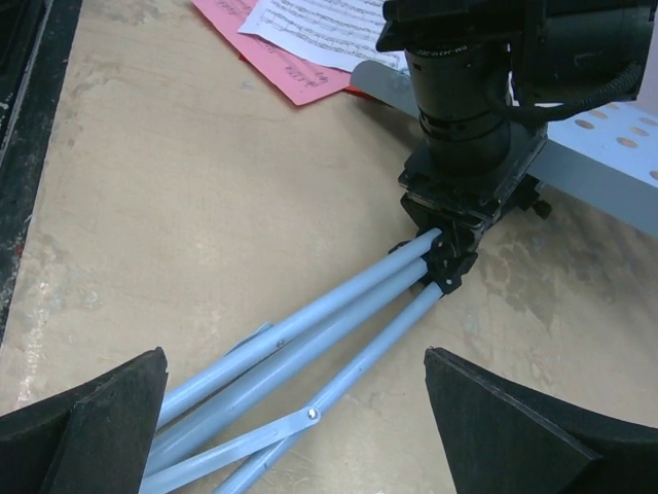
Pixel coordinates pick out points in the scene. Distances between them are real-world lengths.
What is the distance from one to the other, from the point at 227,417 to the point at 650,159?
1.499 feet

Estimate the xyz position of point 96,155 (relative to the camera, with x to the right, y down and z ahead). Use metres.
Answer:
(-0.207, -0.080, 0.382)

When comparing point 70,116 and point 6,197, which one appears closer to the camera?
point 6,197

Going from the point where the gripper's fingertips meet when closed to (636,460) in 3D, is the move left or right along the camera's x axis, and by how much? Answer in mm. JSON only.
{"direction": "right", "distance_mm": 50}

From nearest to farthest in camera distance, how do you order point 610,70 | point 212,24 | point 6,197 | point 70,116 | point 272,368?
1. point 610,70
2. point 272,368
3. point 6,197
4. point 70,116
5. point 212,24

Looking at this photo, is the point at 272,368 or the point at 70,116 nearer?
the point at 272,368

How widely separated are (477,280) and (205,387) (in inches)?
10.65

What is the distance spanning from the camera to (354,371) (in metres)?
0.305

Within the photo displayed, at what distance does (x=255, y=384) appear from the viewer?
0.901ft

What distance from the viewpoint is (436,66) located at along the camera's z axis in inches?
10.62

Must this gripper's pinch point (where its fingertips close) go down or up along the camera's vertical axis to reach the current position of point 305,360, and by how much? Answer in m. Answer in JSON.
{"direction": "down", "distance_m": 0.038}

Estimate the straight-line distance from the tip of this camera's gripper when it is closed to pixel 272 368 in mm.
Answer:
145

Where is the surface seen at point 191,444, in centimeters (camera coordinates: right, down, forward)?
(-8.0, 11.5, 25.2)

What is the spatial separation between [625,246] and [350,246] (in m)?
0.311

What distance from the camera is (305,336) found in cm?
29.9

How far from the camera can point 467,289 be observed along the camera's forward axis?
0.406 m

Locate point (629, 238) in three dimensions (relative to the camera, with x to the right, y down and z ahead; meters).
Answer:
(0.324, -0.009, 0.499)

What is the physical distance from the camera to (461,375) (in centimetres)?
11.7

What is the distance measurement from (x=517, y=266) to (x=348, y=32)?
35.5 centimetres

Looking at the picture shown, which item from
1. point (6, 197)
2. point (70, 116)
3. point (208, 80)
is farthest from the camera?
point (208, 80)

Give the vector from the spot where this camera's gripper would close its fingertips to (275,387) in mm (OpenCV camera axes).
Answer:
(-24, 53, 141)

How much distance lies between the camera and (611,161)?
0.436 m

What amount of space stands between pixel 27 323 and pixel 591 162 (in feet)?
1.408

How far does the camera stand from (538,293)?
1.392 feet

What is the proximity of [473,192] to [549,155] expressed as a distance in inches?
3.50

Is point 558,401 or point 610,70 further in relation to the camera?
point 610,70

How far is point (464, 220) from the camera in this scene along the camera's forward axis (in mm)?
335
